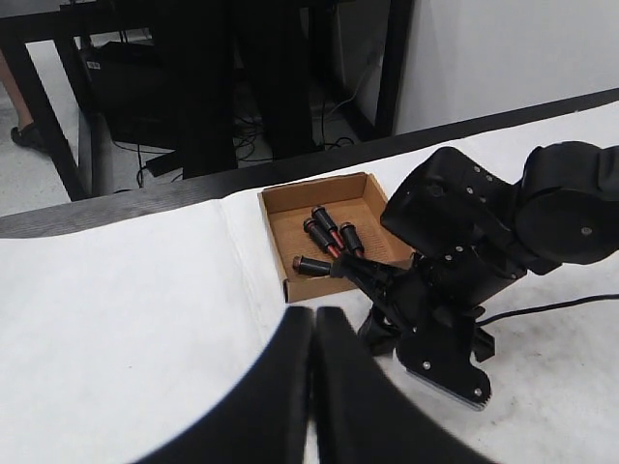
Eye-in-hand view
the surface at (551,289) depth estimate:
53.6 cm
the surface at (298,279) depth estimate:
54.1 cm
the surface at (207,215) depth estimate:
62.8 cm
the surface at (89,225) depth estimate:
61.7 cm
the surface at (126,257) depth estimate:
57.4 cm
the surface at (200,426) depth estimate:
6.7 cm
